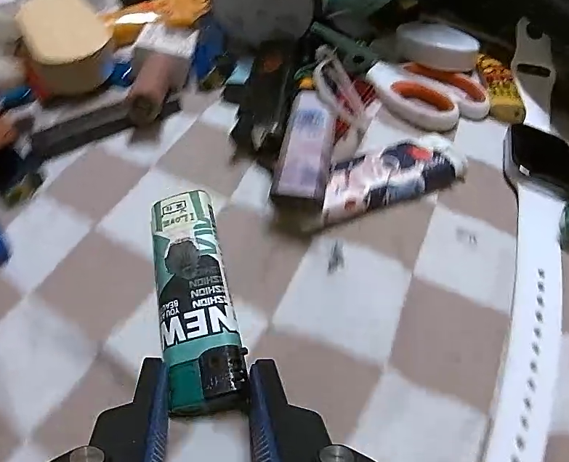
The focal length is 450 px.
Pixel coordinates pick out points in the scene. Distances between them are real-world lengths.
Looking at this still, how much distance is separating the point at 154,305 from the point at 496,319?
0.115 m

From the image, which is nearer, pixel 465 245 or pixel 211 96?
pixel 465 245

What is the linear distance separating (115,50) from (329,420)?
0.248m

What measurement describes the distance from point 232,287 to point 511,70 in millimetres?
210

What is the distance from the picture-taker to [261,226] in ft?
0.537

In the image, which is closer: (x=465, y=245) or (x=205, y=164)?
(x=465, y=245)

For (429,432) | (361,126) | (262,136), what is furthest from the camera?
(361,126)

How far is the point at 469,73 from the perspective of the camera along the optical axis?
23.9 cm

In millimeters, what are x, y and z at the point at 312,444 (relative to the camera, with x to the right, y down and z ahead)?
(7, 43, 84)

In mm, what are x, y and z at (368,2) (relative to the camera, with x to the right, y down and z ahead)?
(56, -140, 249)

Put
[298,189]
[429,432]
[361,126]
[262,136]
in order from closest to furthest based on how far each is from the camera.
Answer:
[429,432]
[298,189]
[262,136]
[361,126]

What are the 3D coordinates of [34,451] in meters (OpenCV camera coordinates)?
(-0.071, 0.064, 0.104)

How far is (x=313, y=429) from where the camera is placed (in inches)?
3.51

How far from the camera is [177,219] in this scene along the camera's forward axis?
0.497ft

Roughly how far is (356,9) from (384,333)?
210 mm

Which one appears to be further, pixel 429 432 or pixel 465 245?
pixel 465 245

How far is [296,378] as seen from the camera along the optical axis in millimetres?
126

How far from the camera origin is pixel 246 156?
189 mm

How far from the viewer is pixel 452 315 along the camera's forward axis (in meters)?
0.140

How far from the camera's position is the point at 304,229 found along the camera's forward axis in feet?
0.526

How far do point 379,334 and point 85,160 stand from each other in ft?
0.482

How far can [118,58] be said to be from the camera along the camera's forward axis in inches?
9.72

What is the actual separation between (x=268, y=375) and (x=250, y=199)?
3.14 inches
